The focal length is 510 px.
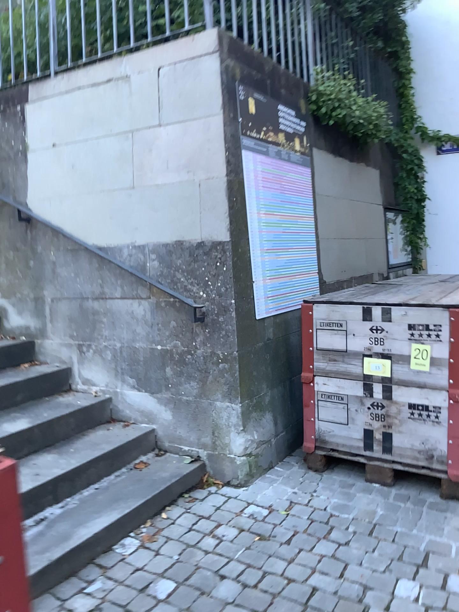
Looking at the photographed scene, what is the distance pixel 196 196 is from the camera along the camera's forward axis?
270 centimetres

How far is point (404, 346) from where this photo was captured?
2498 millimetres

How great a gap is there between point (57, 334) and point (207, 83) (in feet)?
5.84

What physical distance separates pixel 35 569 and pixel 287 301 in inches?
72.5

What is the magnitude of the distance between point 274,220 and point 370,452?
139 centimetres

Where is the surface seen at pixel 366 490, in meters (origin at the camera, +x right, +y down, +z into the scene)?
(0.69, 0.96, 2.57)

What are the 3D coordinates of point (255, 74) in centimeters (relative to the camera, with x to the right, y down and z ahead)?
(15, -128, 290)

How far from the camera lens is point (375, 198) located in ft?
15.3

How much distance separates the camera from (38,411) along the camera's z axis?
2.81 m

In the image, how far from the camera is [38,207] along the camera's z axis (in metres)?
3.29

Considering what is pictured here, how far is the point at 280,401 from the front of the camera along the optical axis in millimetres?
2912

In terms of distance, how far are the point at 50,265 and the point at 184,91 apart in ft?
4.55

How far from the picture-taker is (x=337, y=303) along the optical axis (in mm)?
2713

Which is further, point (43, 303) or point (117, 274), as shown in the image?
point (43, 303)

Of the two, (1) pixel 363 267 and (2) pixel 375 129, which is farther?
(1) pixel 363 267

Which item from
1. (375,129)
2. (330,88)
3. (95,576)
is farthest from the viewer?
(375,129)

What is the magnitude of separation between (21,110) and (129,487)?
2.55 metres

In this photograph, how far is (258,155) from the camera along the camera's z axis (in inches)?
114

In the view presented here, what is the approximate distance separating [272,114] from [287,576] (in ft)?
7.89

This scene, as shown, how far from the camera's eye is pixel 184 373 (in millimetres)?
2803

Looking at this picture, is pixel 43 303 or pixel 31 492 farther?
pixel 43 303

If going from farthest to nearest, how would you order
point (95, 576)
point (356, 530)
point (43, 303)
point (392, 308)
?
point (43, 303), point (392, 308), point (356, 530), point (95, 576)

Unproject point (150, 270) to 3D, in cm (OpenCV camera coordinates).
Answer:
(-44, -16, 287)
